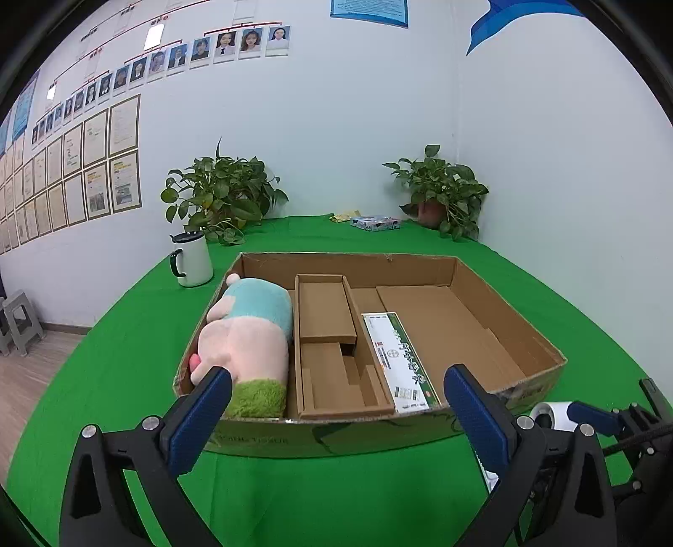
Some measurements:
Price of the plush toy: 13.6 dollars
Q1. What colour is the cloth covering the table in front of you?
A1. Bright green

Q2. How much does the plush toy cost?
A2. 13.6 dollars

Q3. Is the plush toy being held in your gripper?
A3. No, the plush toy isn't in your gripper.

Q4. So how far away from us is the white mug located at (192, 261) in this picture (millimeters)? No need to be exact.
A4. Approximately 576 millimetres.

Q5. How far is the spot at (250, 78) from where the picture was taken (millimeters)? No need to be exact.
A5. Approximately 928 millimetres.

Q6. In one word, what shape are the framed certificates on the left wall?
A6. Rectangular

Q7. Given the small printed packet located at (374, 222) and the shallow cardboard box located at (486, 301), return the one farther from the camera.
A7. The small printed packet.

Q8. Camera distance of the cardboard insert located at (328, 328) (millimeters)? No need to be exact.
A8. Approximately 379 millimetres.

